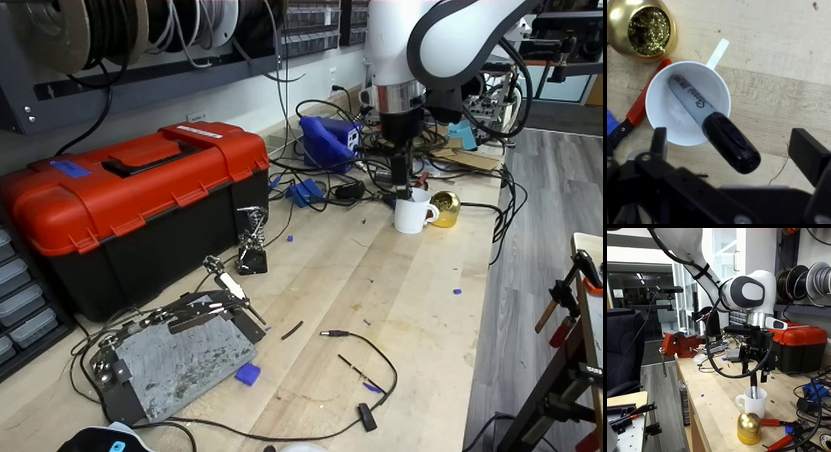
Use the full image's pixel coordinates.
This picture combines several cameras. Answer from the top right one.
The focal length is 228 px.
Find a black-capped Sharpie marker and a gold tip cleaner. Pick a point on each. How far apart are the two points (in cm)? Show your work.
Black-capped Sharpie marker: pixel (709, 119), depth ≈ 17.3 cm
Gold tip cleaner: pixel (622, 34), depth ≈ 20.8 cm
Offset across the image ≈ 10.8 cm
Depth offset = 20.8 − 17.3 = 3.5 cm
Distance = √(offset across the image² + depth offset²) = √(10.8² + 3.5²) = 11.4 cm
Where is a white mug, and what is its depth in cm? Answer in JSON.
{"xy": [656, 107], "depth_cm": 21.9}
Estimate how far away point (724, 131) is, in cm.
15.8
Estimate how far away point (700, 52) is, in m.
0.266
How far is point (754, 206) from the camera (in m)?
0.085
